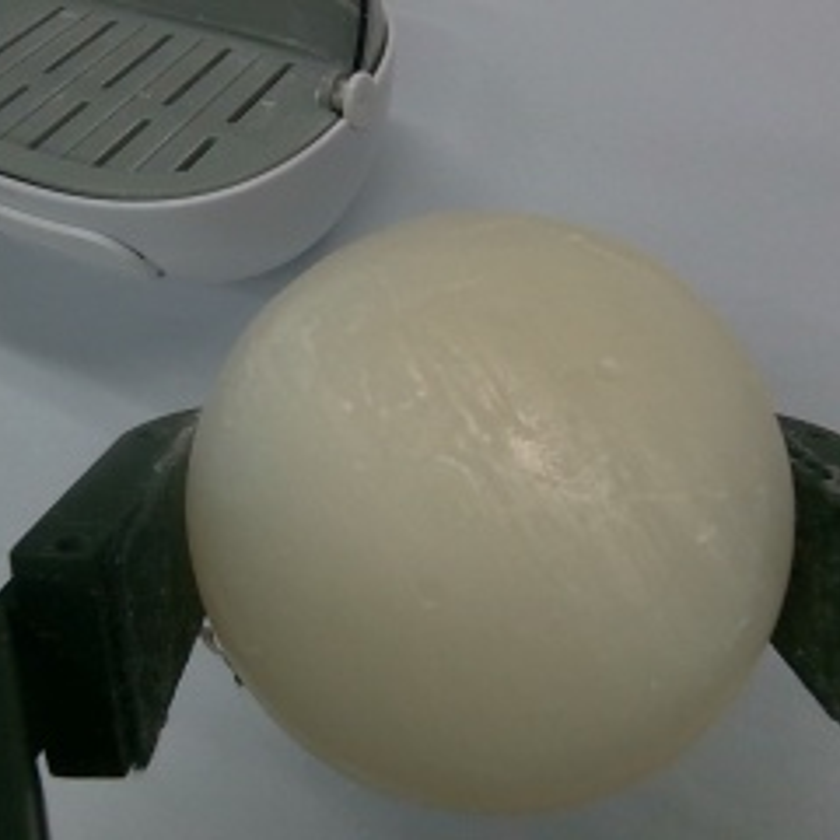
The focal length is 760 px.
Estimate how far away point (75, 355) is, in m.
0.185
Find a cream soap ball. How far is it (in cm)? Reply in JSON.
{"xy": [491, 498], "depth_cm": 6.3}
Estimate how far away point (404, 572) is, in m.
0.062
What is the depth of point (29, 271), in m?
0.197
